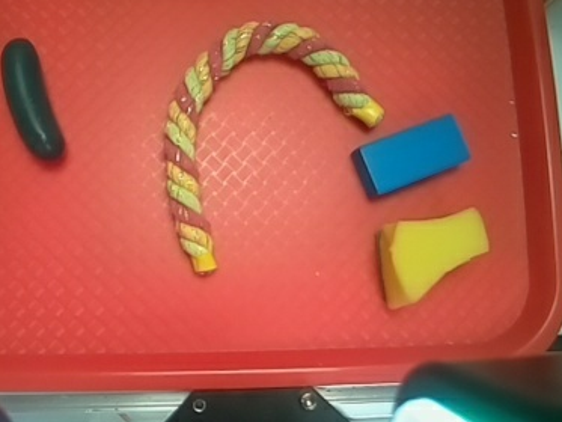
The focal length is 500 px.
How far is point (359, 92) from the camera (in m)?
0.280
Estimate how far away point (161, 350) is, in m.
0.282
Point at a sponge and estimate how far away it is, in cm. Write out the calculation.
Location: (422, 252)
Edges: (381, 268), (489, 247)
Apparent span = √((489 − 381)² + (268 − 247)²) = 110 px
True span ≈ 6.1 cm
Depth = focal length × true span / apparent span = 500 × 6.1 / 110 = 27.7 cm
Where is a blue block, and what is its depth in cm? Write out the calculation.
Location: (398, 162)
Edges: (361, 175), (462, 135)
Apparent span = √((462 − 361)² + (175 − 135)²) = 109 px
True span ≈ 6.3 cm
Depth = focal length × true span / apparent span = 500 × 6.3 / 109 = 28.9 cm
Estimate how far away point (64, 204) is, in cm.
28.5
